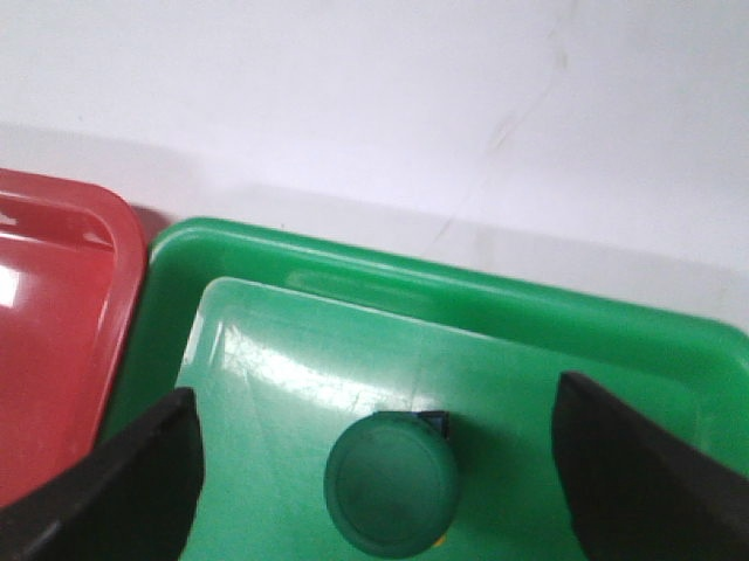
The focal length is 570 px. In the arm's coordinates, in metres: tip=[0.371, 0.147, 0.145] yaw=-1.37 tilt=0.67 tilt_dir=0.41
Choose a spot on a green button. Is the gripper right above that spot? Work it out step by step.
Green button: at (391, 472)
Where the gripper would land: (411, 429)
Error right in the image ≈ -0.006 m
Error up in the image ≈ -0.011 m
Image right, in the arm's axes = (cos(yaw), sin(yaw)) = (cos(-1.37), sin(-1.37)) = (0.199, -0.980)
Image up, in the arm's axes = (-sin(yaw), cos(yaw)) = (0.980, 0.199)
Move = error right × image right + error up × image up = -0.006 × (0.199, -0.980) + (-0.011) × (0.980, 0.199) = (-0.012, 0.004) m
Target = tip + move = (0.371, 0.147) + (-0.012, 0.004) = (0.359, 0.151) m
Distance to move = √((-0.012)² + 0.004²) = 0.013 m
Lined up (within 0.02 m)? 0.013 < 0.02, so yes
